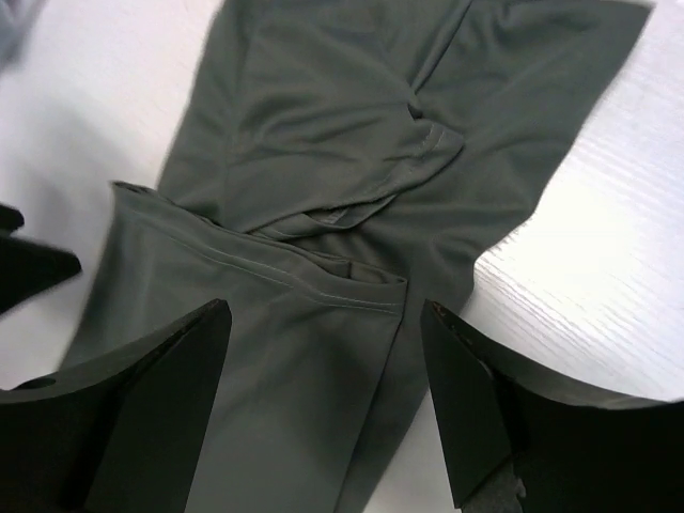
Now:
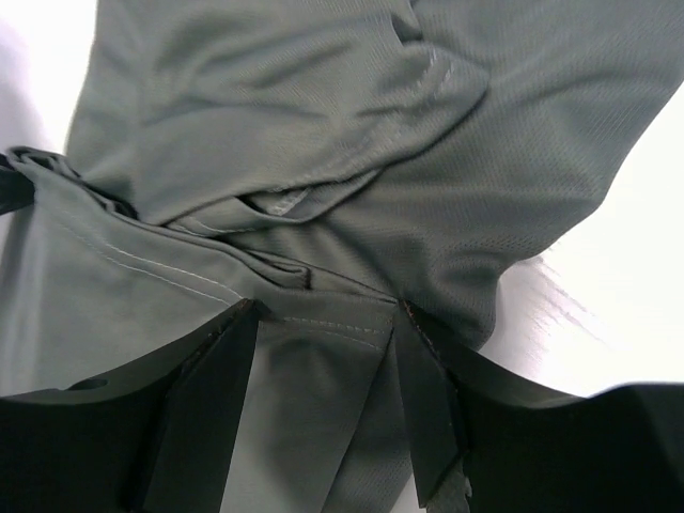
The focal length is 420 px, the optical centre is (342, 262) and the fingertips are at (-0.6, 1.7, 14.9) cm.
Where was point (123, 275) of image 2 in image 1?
[216, 268]
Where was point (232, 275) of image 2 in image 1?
[297, 267]
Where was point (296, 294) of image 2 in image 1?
[342, 280]
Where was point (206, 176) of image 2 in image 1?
[279, 200]
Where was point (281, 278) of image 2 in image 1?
[330, 267]
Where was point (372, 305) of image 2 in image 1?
[391, 283]
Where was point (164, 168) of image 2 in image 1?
[245, 195]
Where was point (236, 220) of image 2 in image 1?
[302, 228]
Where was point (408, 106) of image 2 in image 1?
[416, 155]
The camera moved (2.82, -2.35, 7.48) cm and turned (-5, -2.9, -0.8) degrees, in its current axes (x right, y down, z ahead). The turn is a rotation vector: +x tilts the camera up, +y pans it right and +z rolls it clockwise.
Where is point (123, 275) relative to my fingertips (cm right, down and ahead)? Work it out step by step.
Match in image 1: (216, 268)
Lens distortion: small
Corrected for the turn = (216, 268) rotated by (5, 2.9, 0.8) degrees = (239, 230)
Disparity in x = 239 − 123 = 116 px
Pixels from centre = 239 − 342 = -103 px
Depth = (focal length × move right − pixels from centre × move ahead) / disparity = (420 × 2.82 − (-103) × 7.48) / 116 = (1184.4 − (-770.44)) / 116 = 1954.84 / 116 = 16.9 cm
Right of the camera = (x − centre x) × depth / focal length = (123 − 342) × 16.9 / 420 = -8.8 cm
Down from the camera = (y − centre y) × depth / focal length = (275 − 262) × 16.9 / 420 = 0.5 cm
Offset = (right, down, depth) − fingertips = (-8.8, 0.5, 16.9) − (-0.6, 1.7, 14.9) = (-8.2, -1.2, 2.0) cm
Is that point where the fingertips would close? no
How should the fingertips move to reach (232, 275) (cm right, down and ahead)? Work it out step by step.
Match in image 1: (297, 267)
Lens distortion: small
Corrected for the turn = (297, 267) rotated by (5, 2.9, 0.8) degrees = (319, 230)
Disparity in x = 319 − 232 = 87 px
Pixels from centre = 319 − 342 = -23 px
Depth = (focal length × move right − pixels from centre × move ahead) / disparity = (420 × 2.82 − (-23) × 7.48) / 87 = (1184.4 − (-172.04)) / 87 = 1356.44 / 87 = 15.6 cm
Right of the camera = (x − centre x) × depth / focal length = (232 − 342) × 15.6 / 420 = -4.1 cm
Down from the camera = (y − centre y) × depth / focal length = (275 − 262) × 15.6 / 420 = 0.5 cm
Offset = (right, down, depth) − fingertips = (-4.1, 0.5, 15.6) − (-0.6, 1.7, 14.9) = (-3.5, -1.2, 0.7) cm
Is that point where the fingertips would close? maybe
